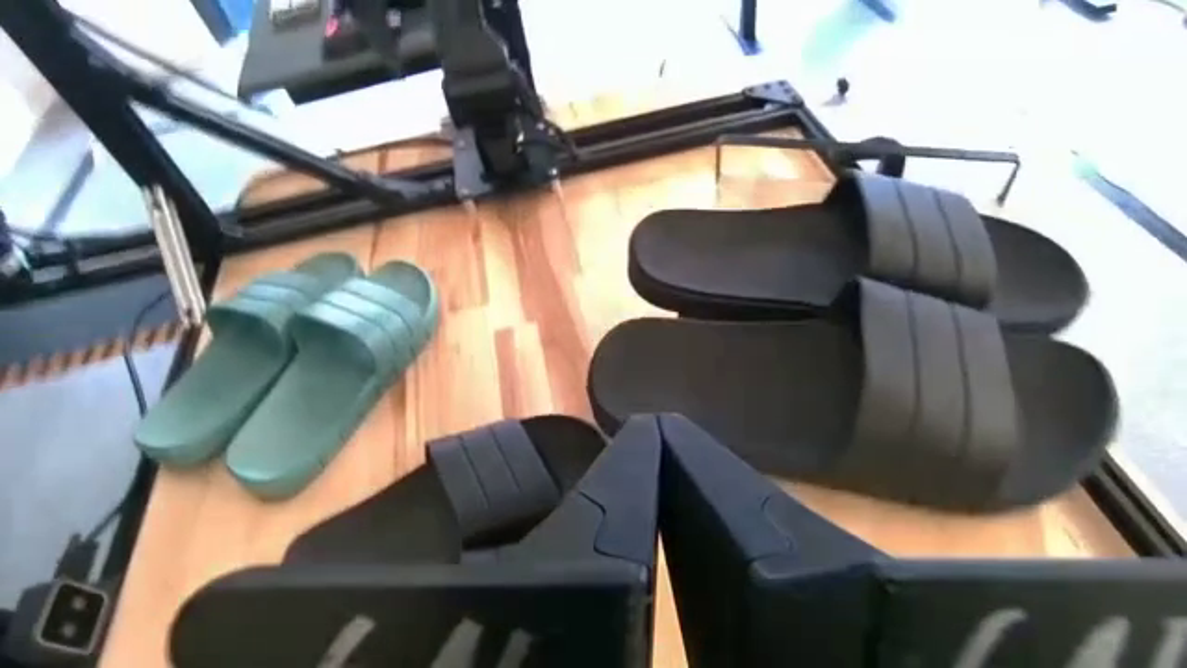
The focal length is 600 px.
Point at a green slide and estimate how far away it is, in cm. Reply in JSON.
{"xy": [360, 334], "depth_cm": 54.2}
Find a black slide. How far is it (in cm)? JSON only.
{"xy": [727, 266], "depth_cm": 36.6}
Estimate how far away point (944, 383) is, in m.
0.260
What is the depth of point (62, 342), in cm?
68.8
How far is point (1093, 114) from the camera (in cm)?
201.2
